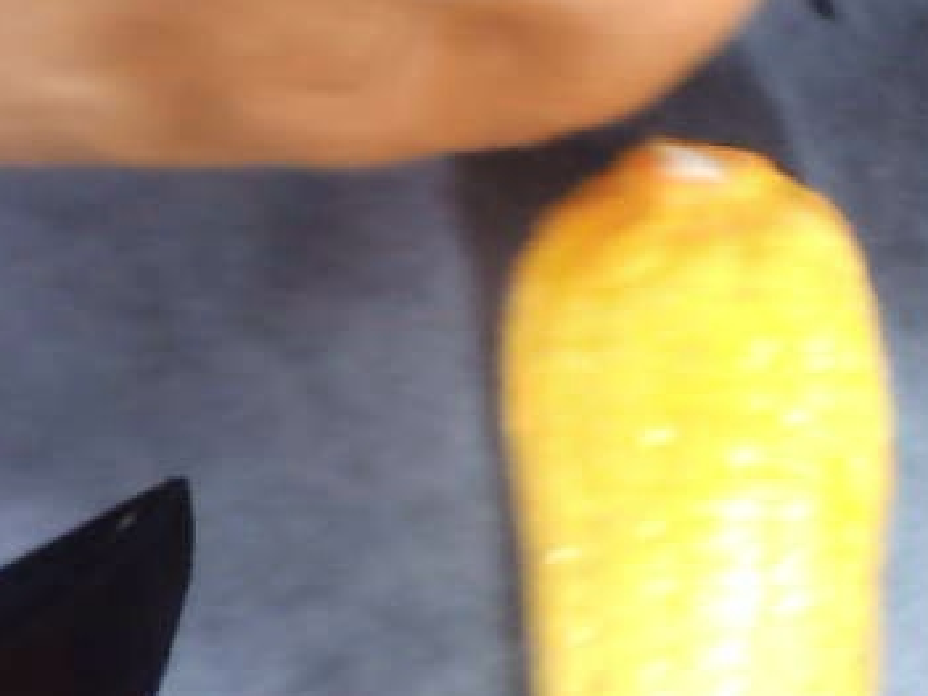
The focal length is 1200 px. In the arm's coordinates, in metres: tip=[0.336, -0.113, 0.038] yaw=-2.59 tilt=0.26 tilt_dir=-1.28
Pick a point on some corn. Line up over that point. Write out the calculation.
Corn: pixel (701, 535)
Where the gripper would land: (601, 512)
Error right in the picture ≈ 0.009 m
Error up in the picture ≈ 0.000 m
Picture right, in the arm's axes = (cos(yaw), sin(yaw)) = (cos(-2.59), sin(-2.59)) = (-0.852, -0.524)
Picture up, in the arm's axes = (-sin(yaw), cos(yaw)) = (0.524, -0.852)
Move = error right · picture right + error up · picture up = 0.009 · (-0.852, -0.524) + 0.000 · (0.524, -0.852) = (-0.008, -0.005) m
Target = tip + move = (0.336, -0.113) + (-0.008, -0.005) = (0.328, -0.118) m
Distance to move = √((-0.008)² + (-0.005)²) = 0.009 m
Lined up before moving (within 0.02 m)? 0.009 < 0.02, so yes
